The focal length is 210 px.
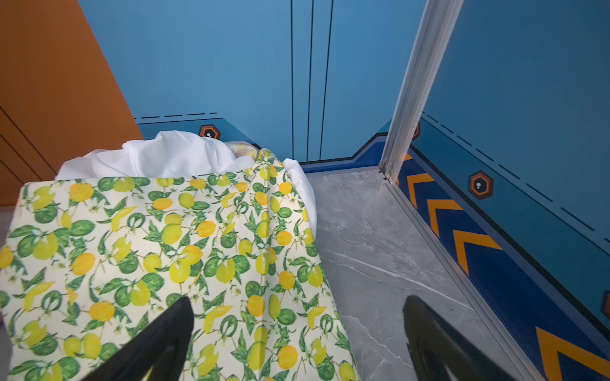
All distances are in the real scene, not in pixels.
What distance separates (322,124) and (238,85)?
0.662 ft

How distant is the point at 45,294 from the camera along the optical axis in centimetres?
22.8

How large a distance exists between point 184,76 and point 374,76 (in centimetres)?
38.5

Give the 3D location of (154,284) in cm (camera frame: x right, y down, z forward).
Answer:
(-16.6, 10.8, 24.6)

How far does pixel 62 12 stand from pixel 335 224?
549 mm

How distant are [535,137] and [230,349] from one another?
1.478 ft

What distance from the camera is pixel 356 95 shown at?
0.483 metres

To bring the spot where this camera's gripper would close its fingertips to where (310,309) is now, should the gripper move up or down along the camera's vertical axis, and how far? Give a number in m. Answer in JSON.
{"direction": "down", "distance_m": 0.104}

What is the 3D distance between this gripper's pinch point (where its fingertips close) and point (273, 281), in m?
0.201

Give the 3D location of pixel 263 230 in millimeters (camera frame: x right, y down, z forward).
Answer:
(-49, 59, 297)

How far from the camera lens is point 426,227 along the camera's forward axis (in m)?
0.491

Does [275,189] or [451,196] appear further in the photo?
[451,196]

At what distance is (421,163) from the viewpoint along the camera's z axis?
1.637 feet

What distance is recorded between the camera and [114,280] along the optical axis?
0.239m

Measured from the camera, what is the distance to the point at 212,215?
0.973 feet

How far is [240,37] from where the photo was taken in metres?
0.382

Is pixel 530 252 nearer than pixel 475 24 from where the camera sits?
Yes

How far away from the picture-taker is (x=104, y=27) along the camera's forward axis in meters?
0.342

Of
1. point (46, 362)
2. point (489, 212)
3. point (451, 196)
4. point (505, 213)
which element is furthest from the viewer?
point (451, 196)

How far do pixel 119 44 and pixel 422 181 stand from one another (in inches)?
25.25

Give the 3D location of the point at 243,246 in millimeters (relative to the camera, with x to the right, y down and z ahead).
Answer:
(-72, 75, 278)

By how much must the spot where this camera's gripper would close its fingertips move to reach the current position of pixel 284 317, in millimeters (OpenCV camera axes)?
(-17, 105, 173)

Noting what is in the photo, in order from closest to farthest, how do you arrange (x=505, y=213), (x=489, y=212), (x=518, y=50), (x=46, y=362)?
(x=46, y=362) < (x=518, y=50) < (x=505, y=213) < (x=489, y=212)

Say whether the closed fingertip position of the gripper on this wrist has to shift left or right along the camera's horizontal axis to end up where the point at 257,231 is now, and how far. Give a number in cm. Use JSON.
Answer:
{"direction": "left", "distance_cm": 5.5}

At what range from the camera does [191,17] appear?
35.3 centimetres

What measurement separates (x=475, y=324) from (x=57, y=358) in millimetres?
518

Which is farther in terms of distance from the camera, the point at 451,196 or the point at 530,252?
the point at 451,196
